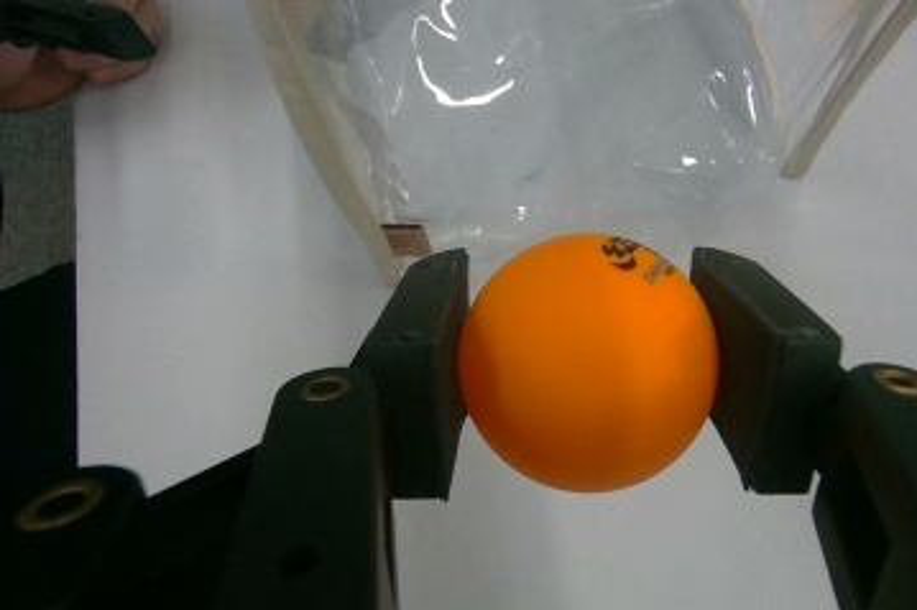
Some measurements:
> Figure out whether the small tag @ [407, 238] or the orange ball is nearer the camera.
the orange ball
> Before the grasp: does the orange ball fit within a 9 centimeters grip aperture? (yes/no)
yes
